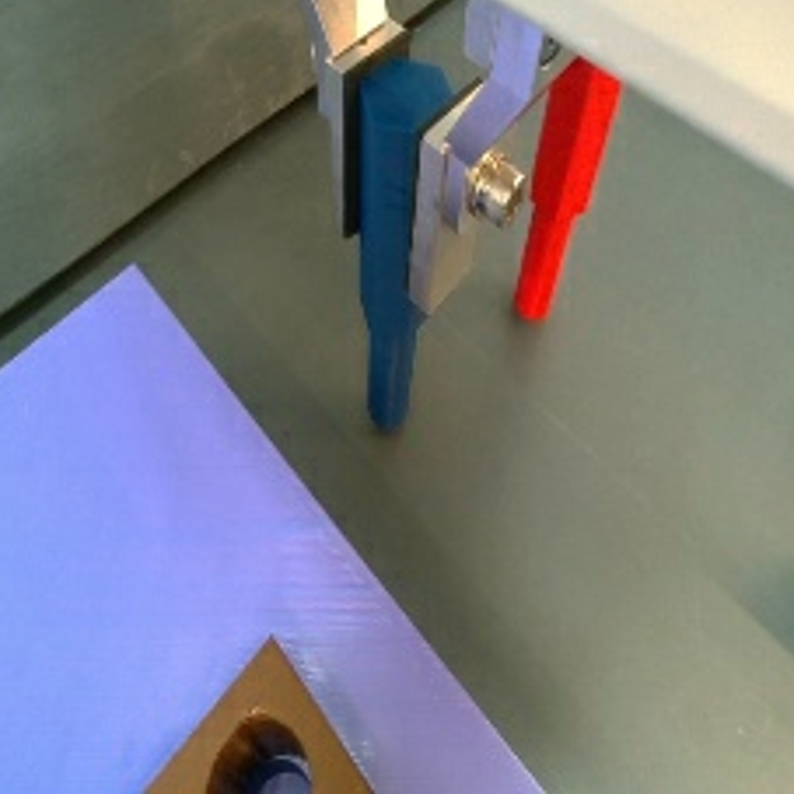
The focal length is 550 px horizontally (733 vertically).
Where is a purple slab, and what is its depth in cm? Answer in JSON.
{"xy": [110, 536], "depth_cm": 13.0}
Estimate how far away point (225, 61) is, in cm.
27.3
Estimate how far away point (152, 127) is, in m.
0.256
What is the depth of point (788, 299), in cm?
23.0
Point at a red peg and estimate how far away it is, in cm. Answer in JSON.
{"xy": [585, 99], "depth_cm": 16.2}
